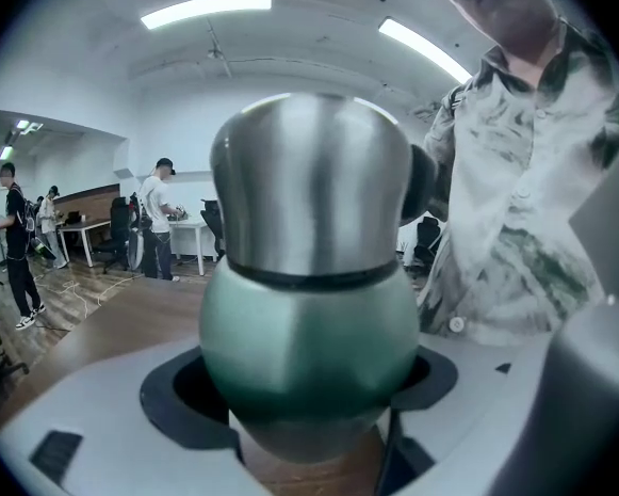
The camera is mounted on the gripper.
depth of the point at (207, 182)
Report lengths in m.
Roughly 2.186 m.
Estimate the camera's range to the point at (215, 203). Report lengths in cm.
About 166.4 cm.
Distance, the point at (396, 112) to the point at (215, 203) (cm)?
approx 341.3 cm
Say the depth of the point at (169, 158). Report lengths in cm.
Depth: 186.0 cm.
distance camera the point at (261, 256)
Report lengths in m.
I'd say 0.065 m.
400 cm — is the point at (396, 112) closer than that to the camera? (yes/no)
yes
